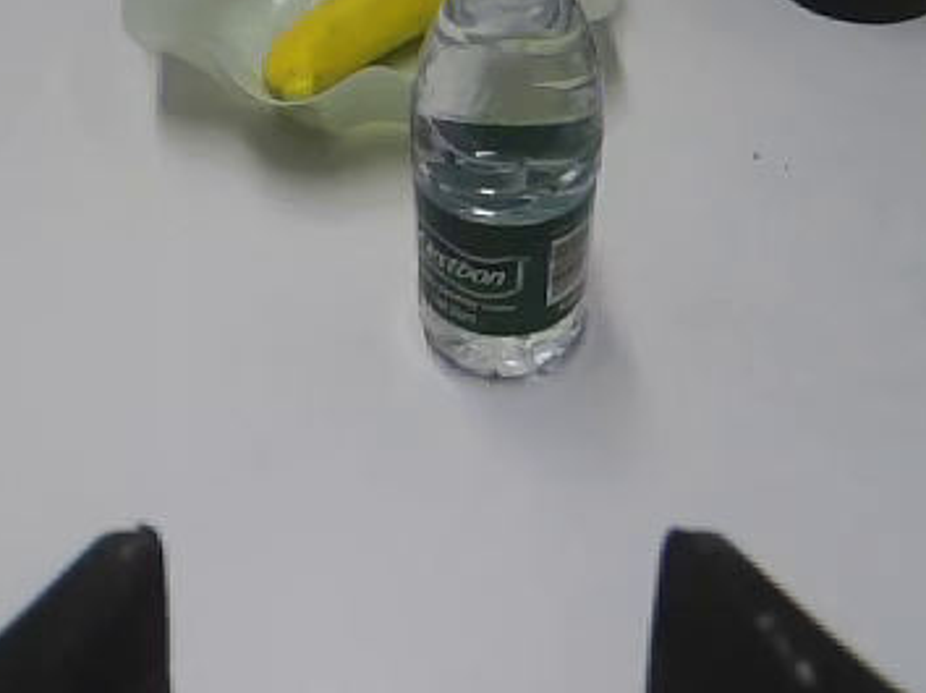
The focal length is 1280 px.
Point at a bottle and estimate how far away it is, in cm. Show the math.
Location: (508, 100)
Opposite edges: (411, 122), (600, 122)
Size in pixels = 600 - 411 = 189 px
Actual size ≈ 5.5 cm
Depth = focal length * actual size / size in pixels = 1280 * 5.5 / 189 = 37.2 cm
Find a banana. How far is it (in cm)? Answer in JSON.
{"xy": [391, 3], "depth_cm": 53.9}
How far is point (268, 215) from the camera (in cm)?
50.3
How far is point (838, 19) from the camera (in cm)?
57.5
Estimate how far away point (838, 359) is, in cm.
44.1
